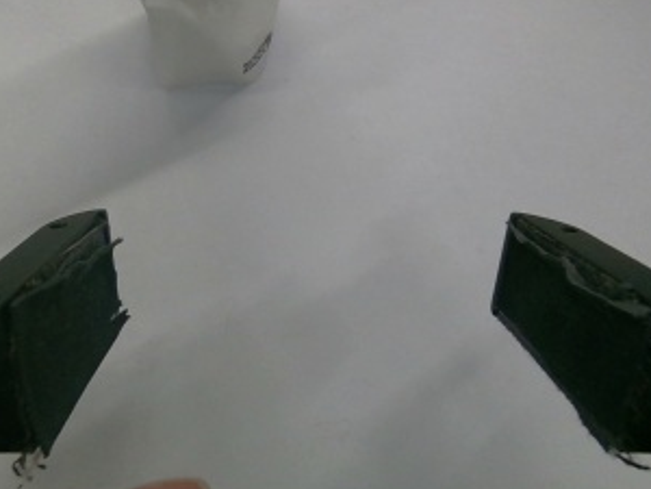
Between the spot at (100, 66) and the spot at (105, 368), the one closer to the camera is the spot at (105, 368).
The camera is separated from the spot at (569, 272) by 0.082 m.
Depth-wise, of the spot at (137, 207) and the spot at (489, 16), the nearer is the spot at (137, 207).
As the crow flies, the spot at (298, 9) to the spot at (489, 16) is 0.085 m.
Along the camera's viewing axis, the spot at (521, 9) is 0.221 m out.
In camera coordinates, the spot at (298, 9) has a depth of 0.198 m.
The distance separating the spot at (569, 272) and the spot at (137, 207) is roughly 0.114 m.
